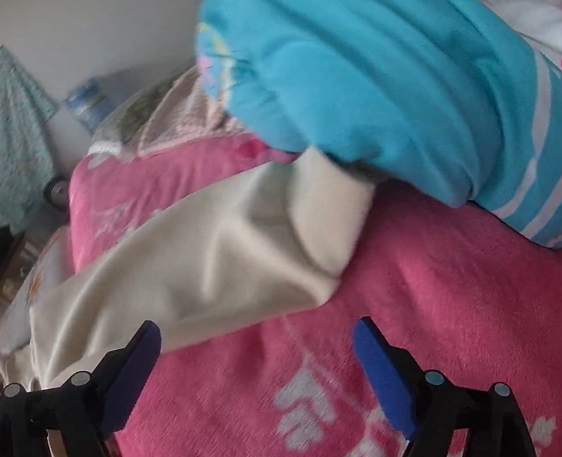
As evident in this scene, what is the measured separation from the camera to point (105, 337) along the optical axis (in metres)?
0.19

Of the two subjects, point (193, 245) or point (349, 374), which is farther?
point (193, 245)

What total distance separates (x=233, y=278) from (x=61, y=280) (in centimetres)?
37.1

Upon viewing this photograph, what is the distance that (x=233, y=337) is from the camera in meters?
0.17

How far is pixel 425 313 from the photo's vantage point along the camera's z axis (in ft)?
0.45

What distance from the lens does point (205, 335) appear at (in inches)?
6.68

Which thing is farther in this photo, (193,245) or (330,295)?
(193,245)

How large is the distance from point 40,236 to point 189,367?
1.90 meters

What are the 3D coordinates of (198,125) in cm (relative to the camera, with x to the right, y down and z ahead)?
(-12.1, -15.8, 37.9)

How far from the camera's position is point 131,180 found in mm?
382

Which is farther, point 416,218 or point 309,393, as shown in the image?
point 416,218

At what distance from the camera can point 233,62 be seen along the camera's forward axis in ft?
0.62

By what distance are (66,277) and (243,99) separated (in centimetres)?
39.4

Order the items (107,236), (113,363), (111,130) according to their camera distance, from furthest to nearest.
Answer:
(111,130) → (107,236) → (113,363)

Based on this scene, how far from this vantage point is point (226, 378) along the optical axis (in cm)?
14.7

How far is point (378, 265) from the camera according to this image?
0.558 ft

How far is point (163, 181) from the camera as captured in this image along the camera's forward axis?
0.34 metres

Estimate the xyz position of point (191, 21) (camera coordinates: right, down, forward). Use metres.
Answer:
(-0.548, -1.414, 1.365)

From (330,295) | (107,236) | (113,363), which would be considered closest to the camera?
(113,363)

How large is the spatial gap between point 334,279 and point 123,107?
60.8 cm

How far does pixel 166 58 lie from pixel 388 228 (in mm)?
1867

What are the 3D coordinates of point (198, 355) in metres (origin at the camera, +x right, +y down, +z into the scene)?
(-0.054, 0.084, 0.162)

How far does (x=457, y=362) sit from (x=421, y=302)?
0.04m
